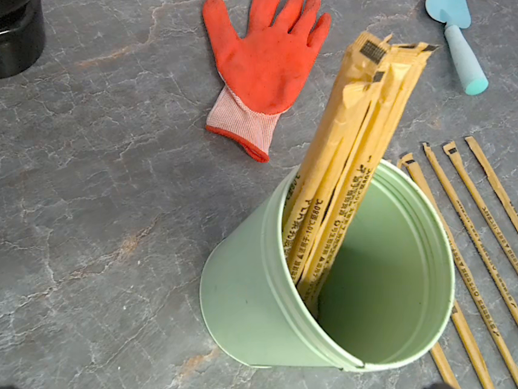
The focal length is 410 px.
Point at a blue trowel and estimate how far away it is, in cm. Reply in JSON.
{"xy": [448, 10], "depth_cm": 55.4}
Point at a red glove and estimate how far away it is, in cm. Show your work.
Pixel: (263, 63)
Edge pixels: (209, 37), (304, 83)
Apparent size = sqrt((304 - 209)**2 + (83 - 37)**2) = 106 px
True size ~ 10.9 cm
Distance = focal length * true size / apparent size = 410 * 10.9 / 106 = 42.2 cm
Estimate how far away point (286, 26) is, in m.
0.457
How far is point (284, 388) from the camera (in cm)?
32.4
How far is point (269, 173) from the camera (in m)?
0.395
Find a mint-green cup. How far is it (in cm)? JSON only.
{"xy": [387, 295], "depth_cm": 25.8}
